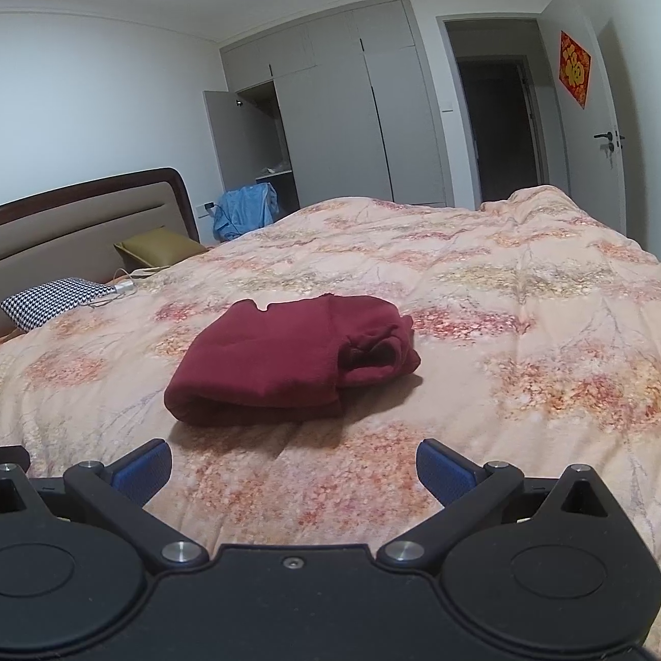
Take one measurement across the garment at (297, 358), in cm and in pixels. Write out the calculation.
Physical size ≈ 25.4 cm
Endpoints: (178, 367), (414, 350)
Size in pixels = √((414 − 178)² + (367 − 350)²) = 237 px
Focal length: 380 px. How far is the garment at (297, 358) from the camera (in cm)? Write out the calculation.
Depth = focal length × physical size ÷ size in pixels = 380 × 25.4 ÷ 237 = 40.7 cm
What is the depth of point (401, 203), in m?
2.78
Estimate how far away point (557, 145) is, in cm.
272.7
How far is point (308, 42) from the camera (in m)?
2.41
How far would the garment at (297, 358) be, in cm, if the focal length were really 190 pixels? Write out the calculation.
Depth = focal length × physical size ÷ size in pixels = 190 × 25.4 ÷ 237 = 20.4 cm
